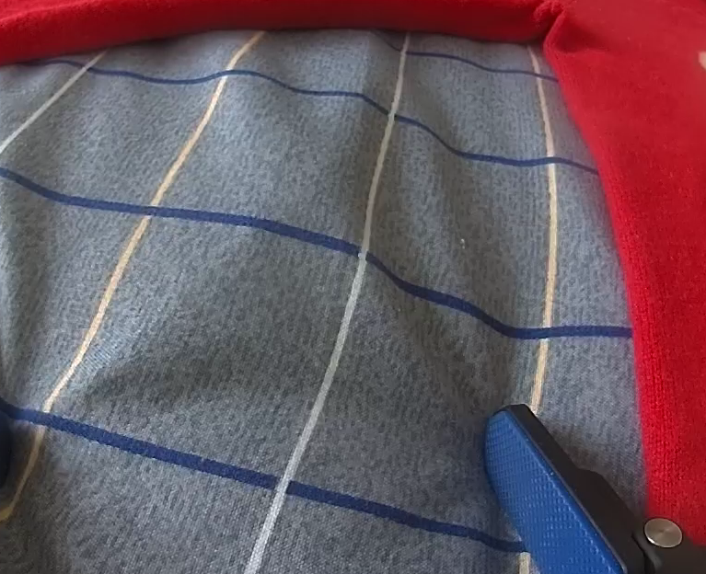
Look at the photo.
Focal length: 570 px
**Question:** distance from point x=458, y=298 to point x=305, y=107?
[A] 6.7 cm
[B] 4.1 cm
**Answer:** [A]

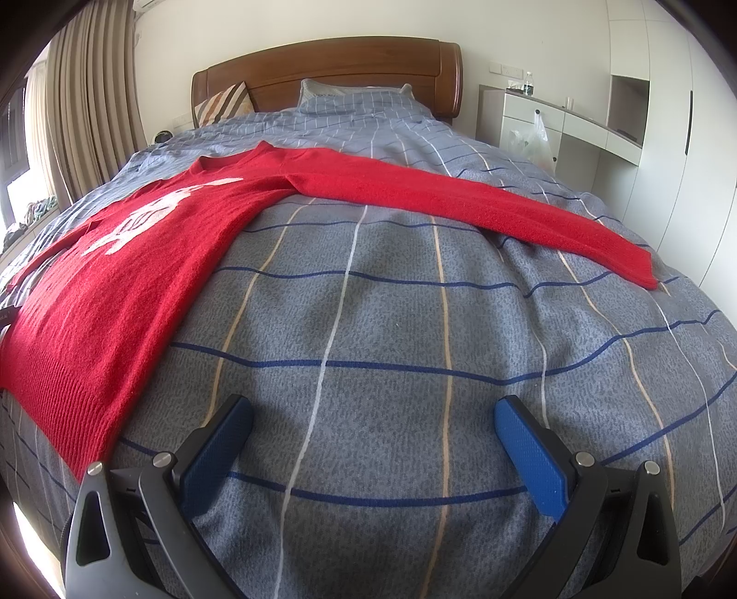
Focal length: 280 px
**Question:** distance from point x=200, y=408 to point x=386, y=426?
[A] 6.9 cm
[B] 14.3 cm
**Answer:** [A]

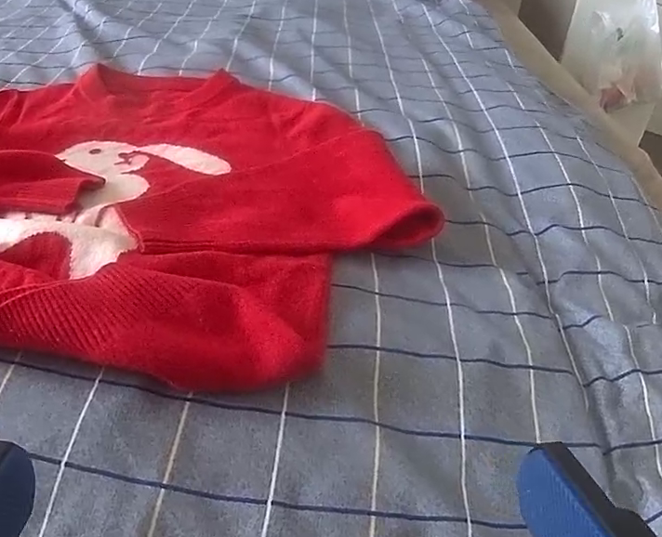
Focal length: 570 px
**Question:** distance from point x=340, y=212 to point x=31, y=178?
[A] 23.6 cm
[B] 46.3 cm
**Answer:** [A]

